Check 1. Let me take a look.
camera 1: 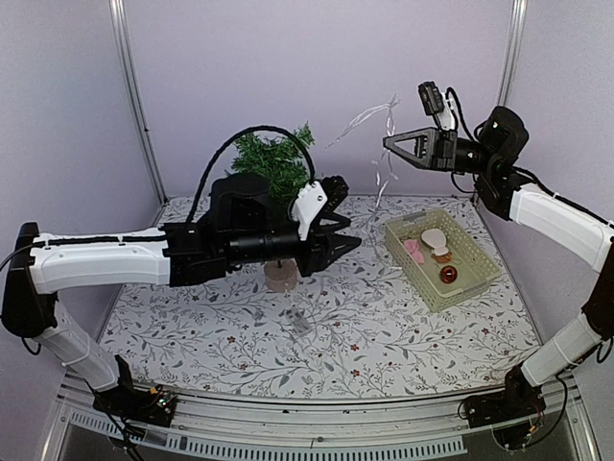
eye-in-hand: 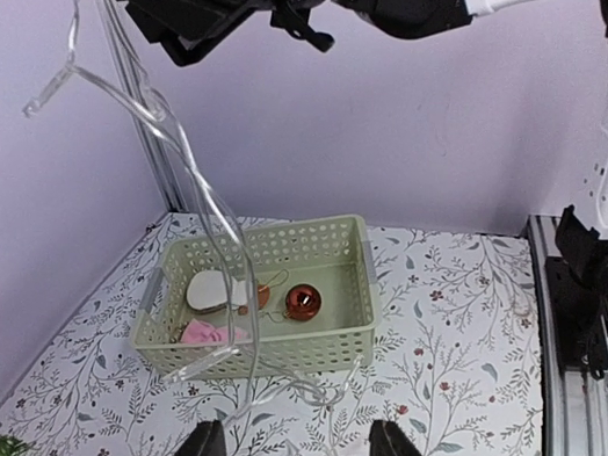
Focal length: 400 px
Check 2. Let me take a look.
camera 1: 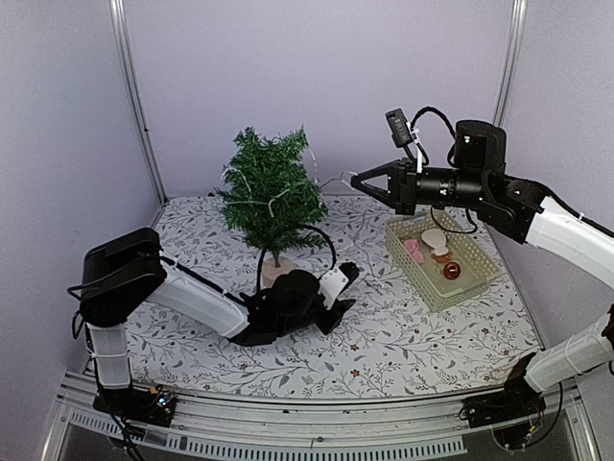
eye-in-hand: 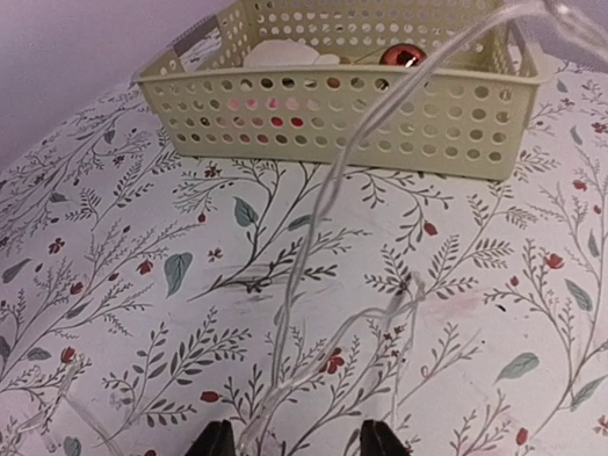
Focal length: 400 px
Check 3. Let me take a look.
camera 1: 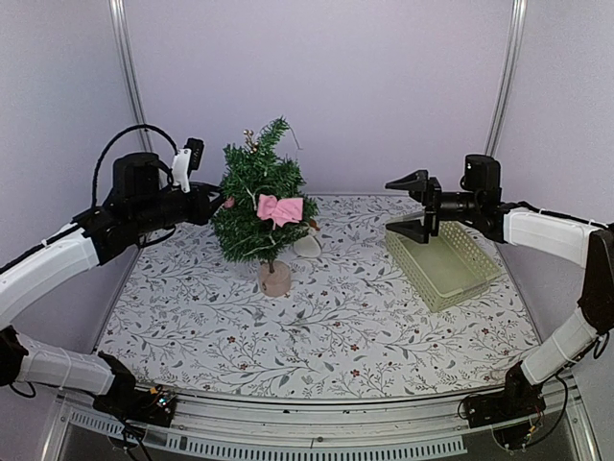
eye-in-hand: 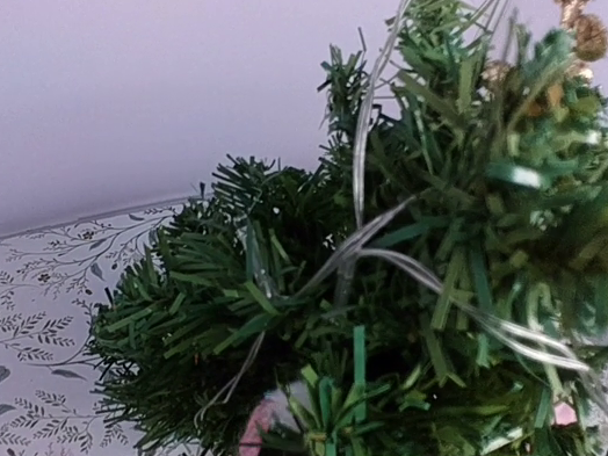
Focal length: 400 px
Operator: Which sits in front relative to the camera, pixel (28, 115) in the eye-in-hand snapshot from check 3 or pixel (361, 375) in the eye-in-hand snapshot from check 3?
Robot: Pixel (361, 375) in the eye-in-hand snapshot from check 3
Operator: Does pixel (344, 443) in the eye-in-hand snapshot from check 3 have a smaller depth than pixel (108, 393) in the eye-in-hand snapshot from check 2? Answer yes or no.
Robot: Yes
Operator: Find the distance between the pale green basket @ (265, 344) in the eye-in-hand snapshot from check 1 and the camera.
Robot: ~0.402 m
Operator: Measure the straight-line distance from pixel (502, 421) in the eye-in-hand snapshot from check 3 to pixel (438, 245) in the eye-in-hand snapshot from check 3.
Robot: ~0.042 m
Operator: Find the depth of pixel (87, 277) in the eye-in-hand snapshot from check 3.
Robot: ~0.446 m
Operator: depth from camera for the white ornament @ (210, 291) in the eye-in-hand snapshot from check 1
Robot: ~0.554 m
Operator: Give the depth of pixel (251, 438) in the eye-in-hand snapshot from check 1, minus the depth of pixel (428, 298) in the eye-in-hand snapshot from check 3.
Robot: 0.312 m
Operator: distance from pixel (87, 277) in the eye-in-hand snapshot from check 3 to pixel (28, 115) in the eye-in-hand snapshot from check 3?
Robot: ~0.218 m
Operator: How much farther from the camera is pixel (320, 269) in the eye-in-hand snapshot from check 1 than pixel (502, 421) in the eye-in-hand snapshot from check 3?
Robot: 0.520 m
